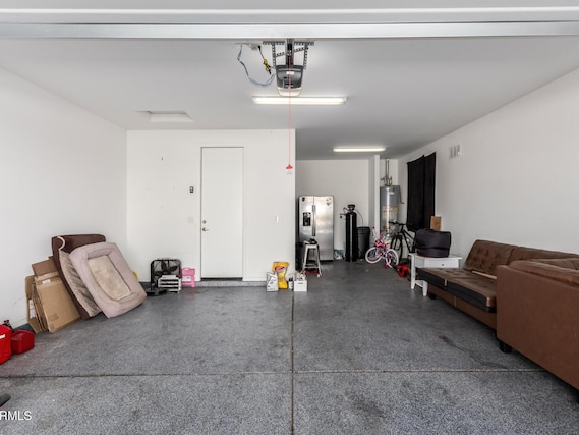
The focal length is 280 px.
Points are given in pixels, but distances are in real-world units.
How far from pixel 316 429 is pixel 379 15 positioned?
279 centimetres

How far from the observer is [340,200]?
8.02 meters

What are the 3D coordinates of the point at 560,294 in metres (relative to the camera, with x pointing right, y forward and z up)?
(1.93, 2.05, -0.55)

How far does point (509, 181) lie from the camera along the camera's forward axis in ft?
12.5

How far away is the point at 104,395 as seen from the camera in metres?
2.03

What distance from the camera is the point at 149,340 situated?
290cm

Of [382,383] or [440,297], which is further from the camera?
[440,297]

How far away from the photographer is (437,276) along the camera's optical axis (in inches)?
155

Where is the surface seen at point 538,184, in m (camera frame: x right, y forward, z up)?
(2.91, 3.35, 0.38)

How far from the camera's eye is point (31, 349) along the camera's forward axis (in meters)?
2.71

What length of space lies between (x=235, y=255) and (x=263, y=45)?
3518 millimetres

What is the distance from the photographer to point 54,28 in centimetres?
199

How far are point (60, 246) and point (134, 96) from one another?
80.5 inches

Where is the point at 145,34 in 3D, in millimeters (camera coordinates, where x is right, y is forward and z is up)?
(-1040, 2012, 1316)

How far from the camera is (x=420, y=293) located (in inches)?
178

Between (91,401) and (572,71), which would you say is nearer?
(91,401)

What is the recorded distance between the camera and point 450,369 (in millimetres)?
2383

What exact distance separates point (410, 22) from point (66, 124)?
13.5ft

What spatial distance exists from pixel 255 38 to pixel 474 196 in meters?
4.20

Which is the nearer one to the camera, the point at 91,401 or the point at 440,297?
the point at 91,401

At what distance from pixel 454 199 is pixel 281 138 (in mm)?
3304

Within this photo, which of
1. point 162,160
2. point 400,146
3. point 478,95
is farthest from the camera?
point 400,146

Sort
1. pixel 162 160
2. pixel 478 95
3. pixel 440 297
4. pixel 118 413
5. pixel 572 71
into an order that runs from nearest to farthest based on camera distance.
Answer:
pixel 118 413, pixel 572 71, pixel 478 95, pixel 440 297, pixel 162 160
